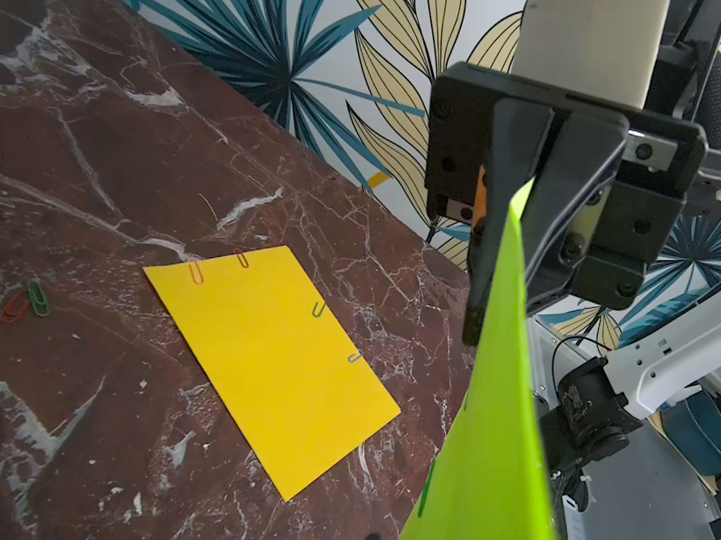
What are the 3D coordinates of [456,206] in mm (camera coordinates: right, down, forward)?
(44, -27, 192)

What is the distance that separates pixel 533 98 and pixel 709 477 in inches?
40.36

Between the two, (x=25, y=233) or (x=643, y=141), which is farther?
(x=25, y=233)

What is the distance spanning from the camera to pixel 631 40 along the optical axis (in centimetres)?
12.9

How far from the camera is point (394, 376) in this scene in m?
0.48

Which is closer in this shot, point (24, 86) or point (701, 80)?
point (701, 80)

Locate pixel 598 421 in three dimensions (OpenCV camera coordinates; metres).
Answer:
(0.257, 0.154, 0.418)

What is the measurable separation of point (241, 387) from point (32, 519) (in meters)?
0.14

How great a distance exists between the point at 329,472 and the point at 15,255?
265mm

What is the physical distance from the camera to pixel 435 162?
0.18 metres

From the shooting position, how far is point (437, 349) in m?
0.55

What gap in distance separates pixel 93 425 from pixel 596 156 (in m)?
0.33

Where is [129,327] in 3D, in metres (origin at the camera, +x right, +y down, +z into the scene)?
(-0.166, 0.042, 0.364)

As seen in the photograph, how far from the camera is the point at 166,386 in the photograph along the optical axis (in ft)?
1.14

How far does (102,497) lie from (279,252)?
0.27 metres

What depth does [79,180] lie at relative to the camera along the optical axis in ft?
1.41

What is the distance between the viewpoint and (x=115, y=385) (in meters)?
0.33

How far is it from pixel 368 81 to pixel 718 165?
0.52 m

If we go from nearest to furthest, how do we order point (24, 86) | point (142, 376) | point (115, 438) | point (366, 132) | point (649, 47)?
point (649, 47), point (115, 438), point (142, 376), point (24, 86), point (366, 132)

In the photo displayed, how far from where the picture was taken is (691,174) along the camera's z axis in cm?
13.7

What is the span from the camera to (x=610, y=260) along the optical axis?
6.22 inches

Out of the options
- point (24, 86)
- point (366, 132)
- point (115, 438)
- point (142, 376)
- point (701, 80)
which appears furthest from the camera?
point (366, 132)

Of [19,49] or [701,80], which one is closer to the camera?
[701,80]
